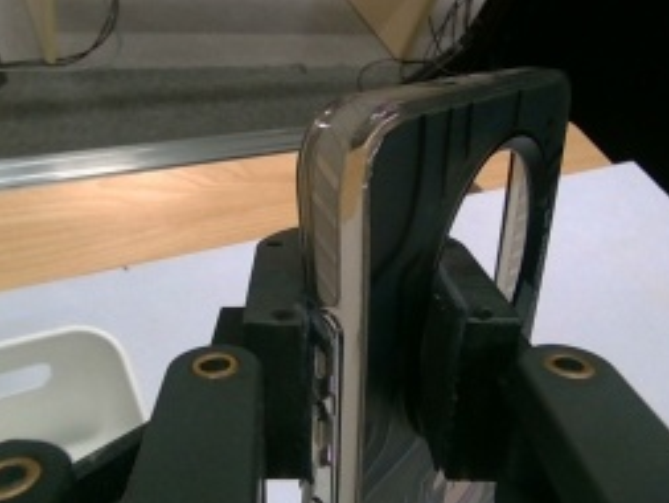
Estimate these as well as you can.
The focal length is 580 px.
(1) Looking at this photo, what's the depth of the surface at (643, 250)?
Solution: 0.60 metres
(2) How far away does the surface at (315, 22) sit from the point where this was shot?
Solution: 2.08 metres
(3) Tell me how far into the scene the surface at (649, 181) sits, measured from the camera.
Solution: 0.69 metres
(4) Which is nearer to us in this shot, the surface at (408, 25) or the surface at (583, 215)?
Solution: the surface at (583, 215)
